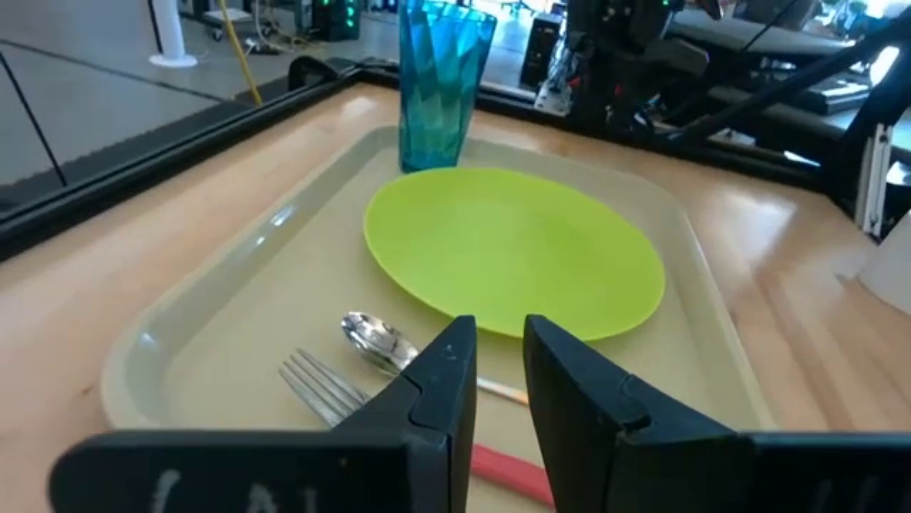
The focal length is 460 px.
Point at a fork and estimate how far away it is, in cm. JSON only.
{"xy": [333, 398], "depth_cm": 23.8}
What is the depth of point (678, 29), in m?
0.828
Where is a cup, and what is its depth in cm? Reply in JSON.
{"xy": [444, 29], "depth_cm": 39.9}
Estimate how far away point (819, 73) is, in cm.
61.1
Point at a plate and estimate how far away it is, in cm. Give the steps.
Location: (498, 244)
Opposite edges: (366, 213), (663, 294)
Size in the image = sqrt((663 - 366)^2 + (294 - 213)^2) = 308 px
Physical size: about 23.7 cm
Distance = focal length * physical size / size in the image = 460 * 23.7 / 308 = 35.4 cm
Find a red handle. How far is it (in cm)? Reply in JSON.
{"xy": [507, 470], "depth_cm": 21.7}
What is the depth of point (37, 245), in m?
0.304
